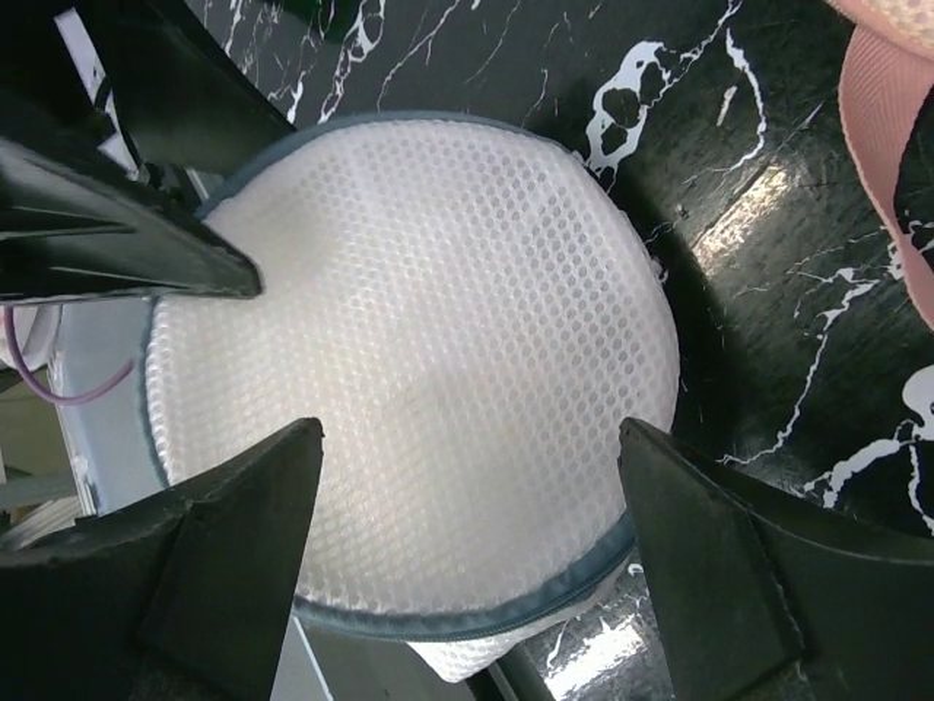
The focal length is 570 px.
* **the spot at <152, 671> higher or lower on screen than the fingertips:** lower
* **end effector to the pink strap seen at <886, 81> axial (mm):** 53
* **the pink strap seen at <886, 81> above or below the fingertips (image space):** above
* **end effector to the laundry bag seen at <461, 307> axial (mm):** 43
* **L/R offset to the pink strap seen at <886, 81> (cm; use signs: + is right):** 10
